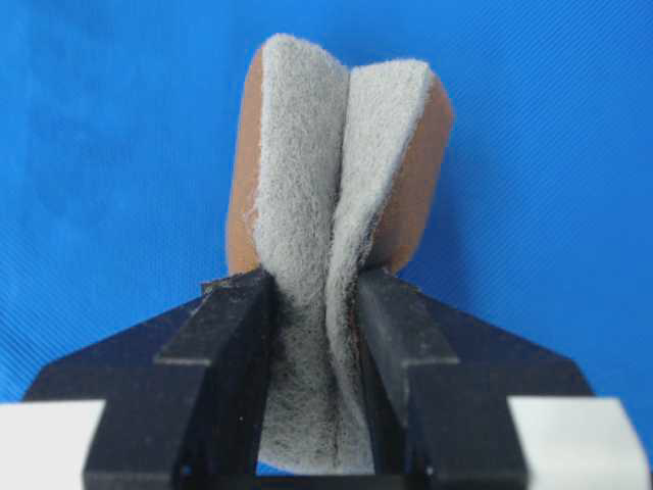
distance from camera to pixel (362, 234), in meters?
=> 0.140 meters
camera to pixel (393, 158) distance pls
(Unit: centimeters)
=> 14.2 centimeters
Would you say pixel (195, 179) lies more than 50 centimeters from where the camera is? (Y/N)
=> N
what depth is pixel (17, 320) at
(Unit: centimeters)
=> 18.3 centimeters
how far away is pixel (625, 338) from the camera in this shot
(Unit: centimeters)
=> 18.2 centimeters
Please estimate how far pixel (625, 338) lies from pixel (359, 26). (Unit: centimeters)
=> 11.9 centimeters
